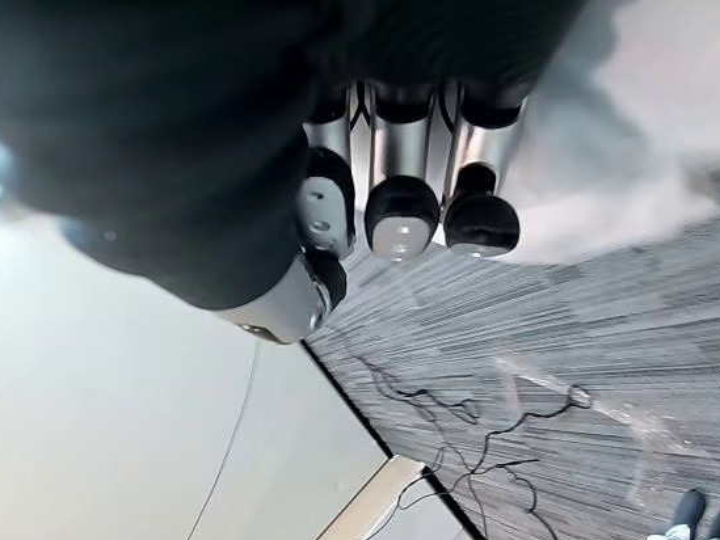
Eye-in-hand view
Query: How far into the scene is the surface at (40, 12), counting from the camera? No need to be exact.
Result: 4 cm.
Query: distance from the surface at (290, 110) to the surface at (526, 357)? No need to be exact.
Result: 105 cm.
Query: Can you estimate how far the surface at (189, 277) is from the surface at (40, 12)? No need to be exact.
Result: 4 cm.
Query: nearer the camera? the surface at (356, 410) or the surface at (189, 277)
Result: The surface at (189, 277).
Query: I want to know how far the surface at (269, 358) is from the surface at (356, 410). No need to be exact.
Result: 55 cm.
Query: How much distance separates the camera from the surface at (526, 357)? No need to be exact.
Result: 99 cm.
